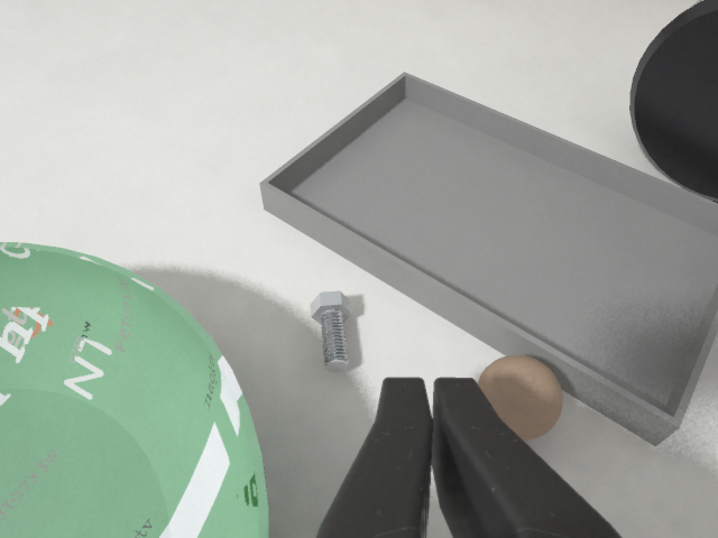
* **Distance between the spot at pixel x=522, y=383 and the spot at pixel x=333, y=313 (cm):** 6.5
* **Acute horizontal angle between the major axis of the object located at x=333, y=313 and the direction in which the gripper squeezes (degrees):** 83
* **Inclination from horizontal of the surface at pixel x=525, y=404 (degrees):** 35
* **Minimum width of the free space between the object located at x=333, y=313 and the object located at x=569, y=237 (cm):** 1.8
